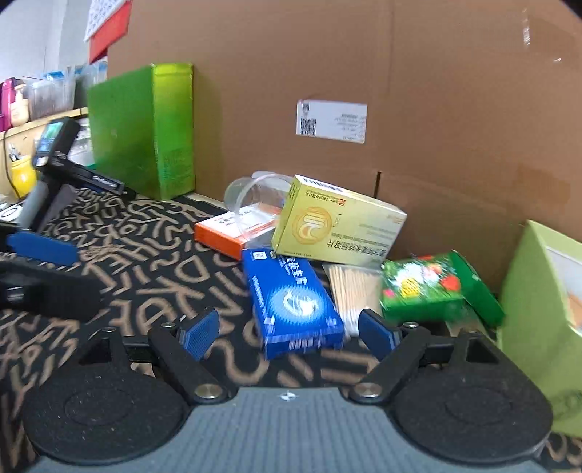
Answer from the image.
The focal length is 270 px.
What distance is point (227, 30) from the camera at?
26.6 cm
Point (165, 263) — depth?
24.8 cm
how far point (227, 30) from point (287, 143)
18.6 cm
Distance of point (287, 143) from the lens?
30.2 cm
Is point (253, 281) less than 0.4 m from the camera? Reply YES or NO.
YES
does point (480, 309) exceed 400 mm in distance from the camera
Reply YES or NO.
NO
